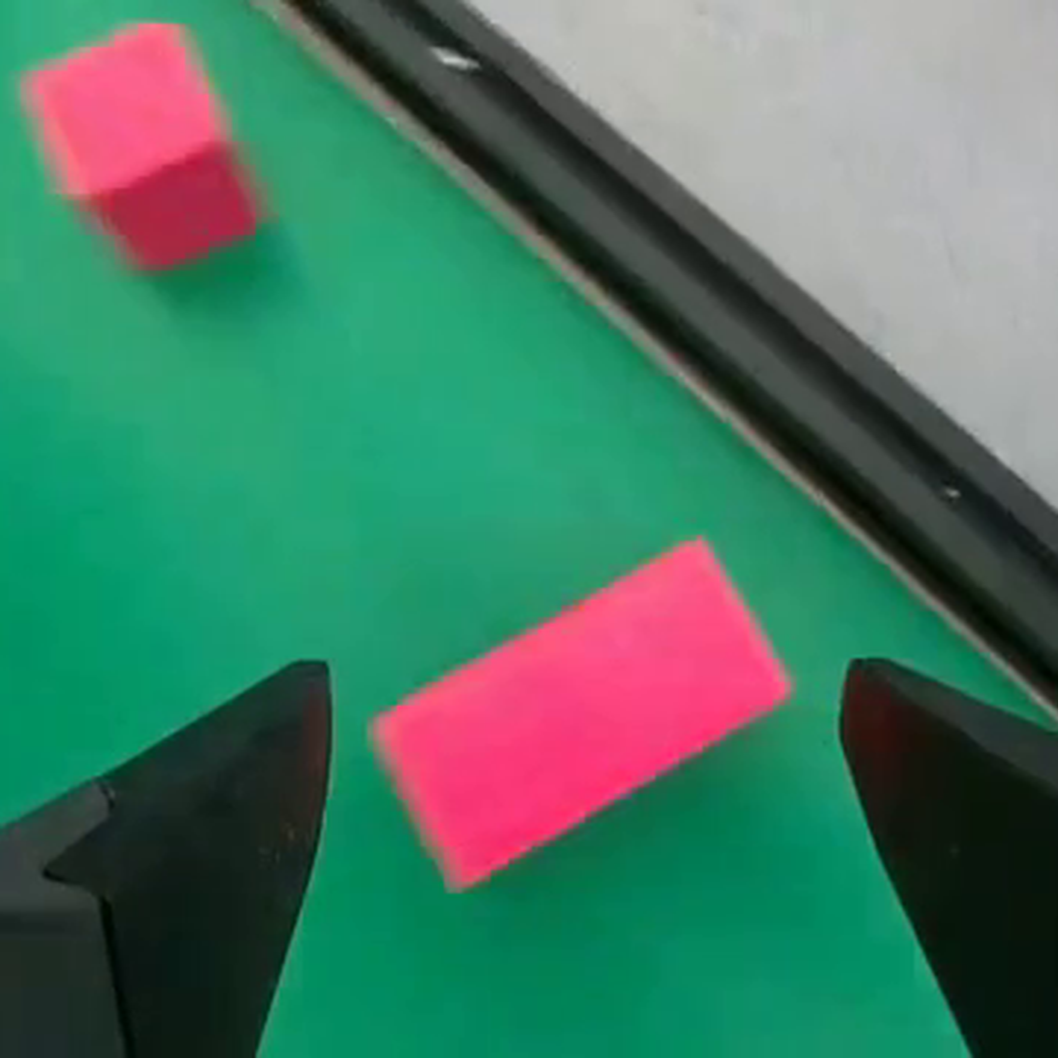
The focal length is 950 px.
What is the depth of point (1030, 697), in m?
0.174
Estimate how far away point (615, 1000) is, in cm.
16.9
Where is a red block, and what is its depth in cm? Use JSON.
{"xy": [624, 686], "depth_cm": 15.2}
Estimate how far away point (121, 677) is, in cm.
18.5
